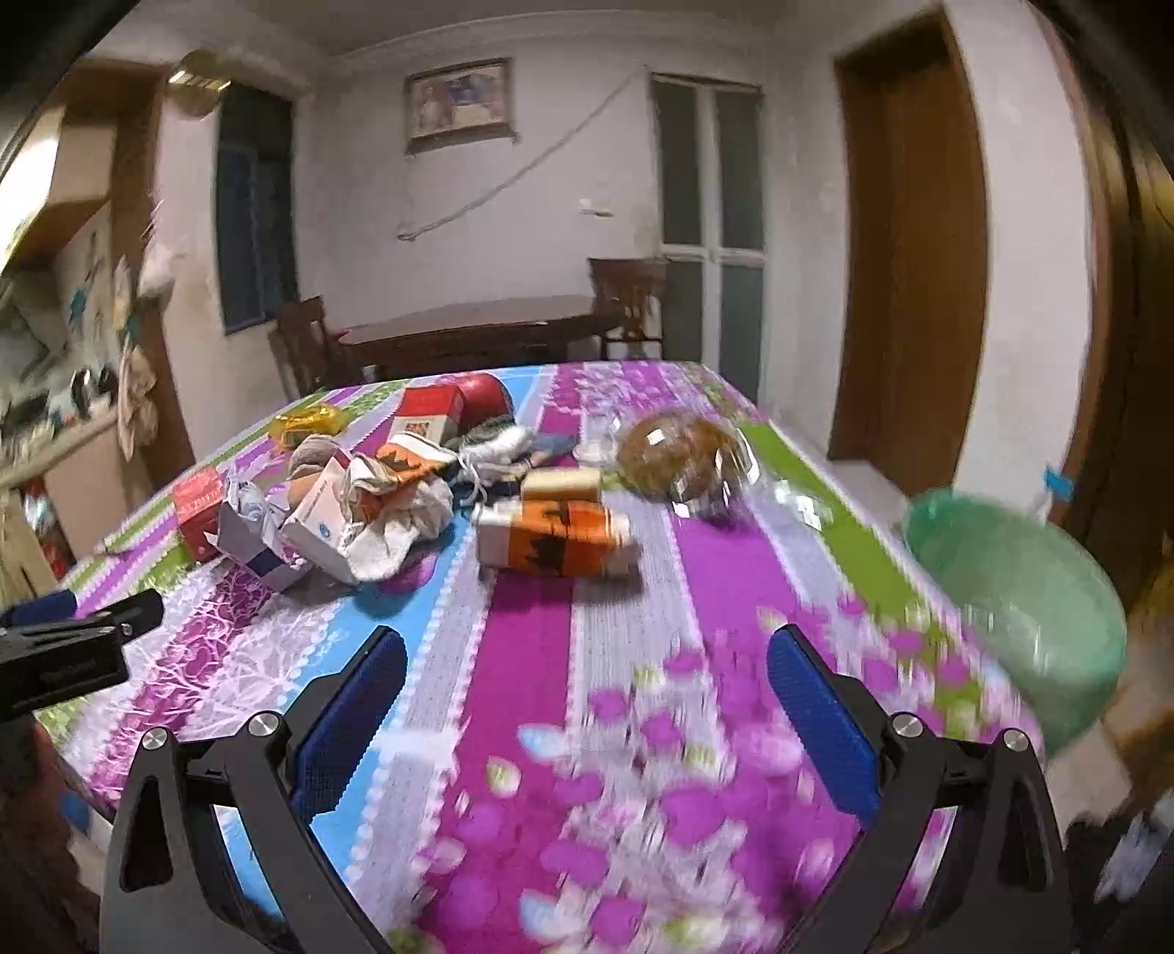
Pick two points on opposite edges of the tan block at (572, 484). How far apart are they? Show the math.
Real size ~ 5.1 cm
Opposite edges: (521, 484), (602, 484)
Size in the image = 602 - 521 = 81 px
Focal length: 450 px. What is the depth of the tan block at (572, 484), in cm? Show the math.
Distance from the camera = focal length * real size / size in the image = 450 * 5.1 / 81 = 28.3 cm
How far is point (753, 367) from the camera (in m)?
2.544
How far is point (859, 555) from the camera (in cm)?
24.4
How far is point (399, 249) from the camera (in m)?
2.083
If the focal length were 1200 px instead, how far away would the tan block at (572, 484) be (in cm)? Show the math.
Distance from the camera = focal length * real size / size in the image = 1200 * 5.1 / 81 = 75.6 cm
